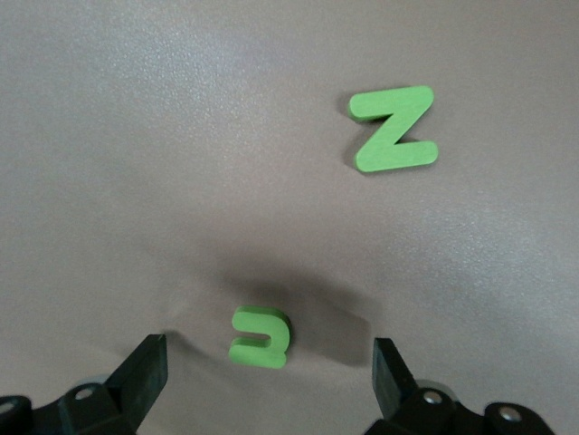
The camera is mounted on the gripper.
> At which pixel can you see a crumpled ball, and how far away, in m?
crumpled ball not visible
> Tell me how far into the scene the spot at pixel (294, 89) sits, measured from the camera. I need it in m. Leave out the unit.
0.14
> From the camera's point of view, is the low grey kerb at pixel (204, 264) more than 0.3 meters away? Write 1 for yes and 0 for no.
not visible
> Find the distance between the small green letter at pixel (279, 336) and the camera. I need it in m. Leave out the unit.
0.15
> Need depth of the spot at pixel (192, 299) from the camera. I need it in m. Leave out the unit.
0.15
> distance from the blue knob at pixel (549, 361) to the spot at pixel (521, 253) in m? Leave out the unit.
not in this picture
